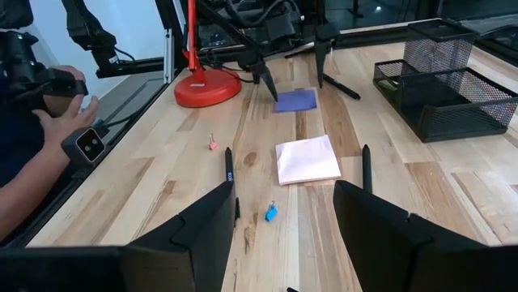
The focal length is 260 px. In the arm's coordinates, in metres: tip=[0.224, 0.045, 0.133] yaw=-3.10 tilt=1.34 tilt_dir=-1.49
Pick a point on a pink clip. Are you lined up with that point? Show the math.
Pink clip: pixel (213, 145)
Going straight down, the gripper lands: below the picture
Offset right in the picture ≈ -0.117 m
Offset up in the picture ≈ 0.262 m
Picture right, in the arm's axes = (cos(yaw), sin(yaw)) = (cos(-3.10), sin(-3.10)) = (-0.999, -0.042)
Picture up, in the arm's axes = (-sin(yaw), cos(yaw)) = (0.042, -0.999)
Move = offset right × picture right + offset up × picture up = -0.117 × (-0.999, -0.042) + 0.262 × (0.042, -0.999) = (0.128, -0.257) m
Goal = tip + move = (0.224, 0.045) + (0.128, -0.257) = (0.352, -0.212) m
Length of the move = √(0.128² + (-0.257)²) = 0.287 m
Lined up (within 0.02 m)? 0.287 ≥ 0.02, so no
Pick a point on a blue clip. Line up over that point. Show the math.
Blue clip: pixel (270, 215)
Going straight down, the gripper lands: below the picture
Offset right in the picture ≈ -0.027 m
Offset up in the picture ≈ 0.115 m
Picture right, in the arm's axes = (cos(yaw), sin(yaw)) = (cos(-3.10), sin(-3.10)) = (-0.999, -0.042)
Picture up, in the arm's axes = (-sin(yaw), cos(yaw)) = (0.042, -0.999)
Move = offset right × picture right + offset up × picture up = -0.027 × (-0.999, -0.042) + 0.115 × (0.042, -0.999) = (0.032, -0.114) m
Goal = tip + move = (0.224, 0.045) + (0.032, -0.114) = (0.256, -0.069) m
Length of the move = √(0.032² + (-0.114)²) = 0.118 m
Lined up before moving (within 0.02 m)? 0.118 ≥ 0.02, so no
